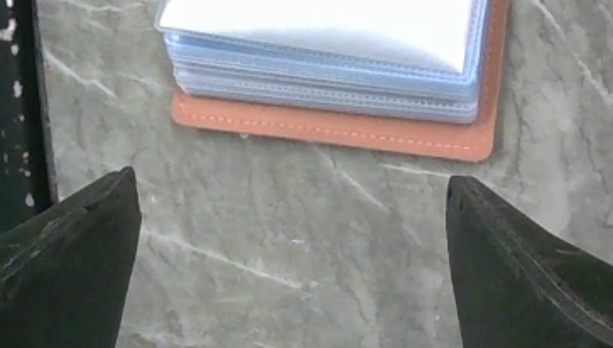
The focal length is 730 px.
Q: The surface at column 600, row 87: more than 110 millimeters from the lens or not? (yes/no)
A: Yes.
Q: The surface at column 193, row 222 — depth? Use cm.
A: 25.9 centimeters.
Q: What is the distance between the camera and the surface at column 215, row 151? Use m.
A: 0.254 meters.
